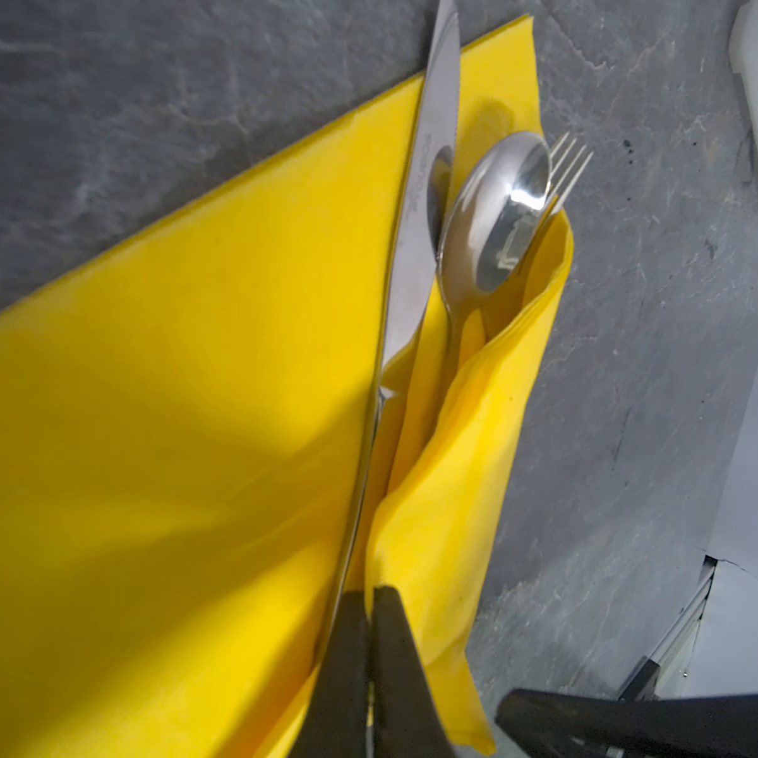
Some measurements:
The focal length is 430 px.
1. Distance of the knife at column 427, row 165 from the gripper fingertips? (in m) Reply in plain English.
The distance separating the knife at column 427, row 165 from the fingertips is 0.102 meters.
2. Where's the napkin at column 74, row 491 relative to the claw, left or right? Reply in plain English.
Horizontally, the napkin at column 74, row 491 is offset from the gripper to the left.
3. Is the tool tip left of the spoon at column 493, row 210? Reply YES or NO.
YES
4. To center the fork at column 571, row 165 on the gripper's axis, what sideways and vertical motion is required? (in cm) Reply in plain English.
Aligning the claw with the fork at column 571, row 165 in the gripper's own frame takes 7.8 centimeters right and 8.1 centimeters up.
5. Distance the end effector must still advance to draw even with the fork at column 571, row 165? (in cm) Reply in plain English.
The approach depth from the fingertips to the fork at column 571, row 165 is about 10.5 centimeters.
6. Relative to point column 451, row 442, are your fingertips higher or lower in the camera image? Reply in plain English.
In the camera image, the fingertips appear lower than point column 451, row 442.
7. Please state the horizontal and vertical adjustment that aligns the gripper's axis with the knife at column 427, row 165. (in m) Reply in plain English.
To center the knife at column 427, row 165 on the tool axis, the gripper moves 0.019 meters right and 0.083 meters up.
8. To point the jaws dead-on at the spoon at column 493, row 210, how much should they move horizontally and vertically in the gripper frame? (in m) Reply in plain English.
To center the spoon at column 493, row 210 on the tool axis, the gripper moves 0.035 meters right and 0.074 meters up.
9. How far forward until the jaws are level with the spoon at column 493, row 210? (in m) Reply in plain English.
Measured along the approach axis, the fingertips are short of the spoon at column 493, row 210 by 0.050 meters.
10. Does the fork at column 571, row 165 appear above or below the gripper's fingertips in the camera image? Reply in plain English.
The fork at column 571, row 165 appears above the gripper's fingertips in the camera image.
